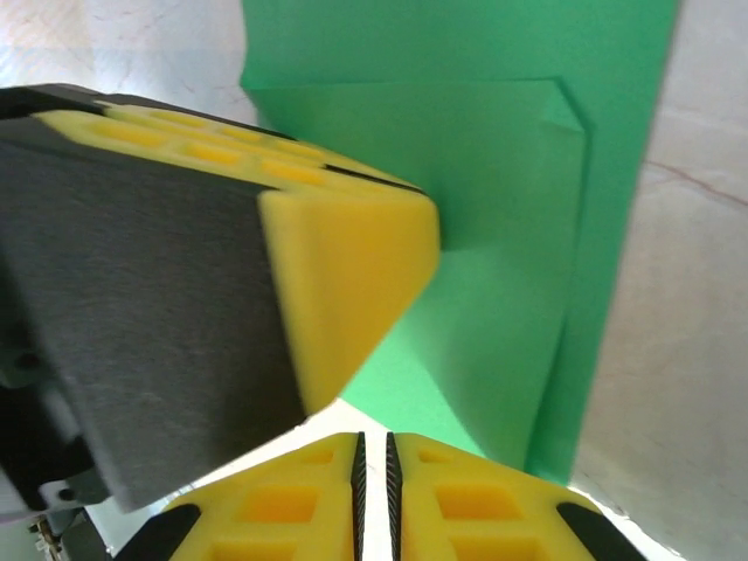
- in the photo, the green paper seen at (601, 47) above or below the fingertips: Above
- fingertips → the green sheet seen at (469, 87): 72 millimetres
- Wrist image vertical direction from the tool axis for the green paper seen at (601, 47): Up
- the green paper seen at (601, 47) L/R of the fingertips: Right
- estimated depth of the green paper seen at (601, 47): 63 millimetres
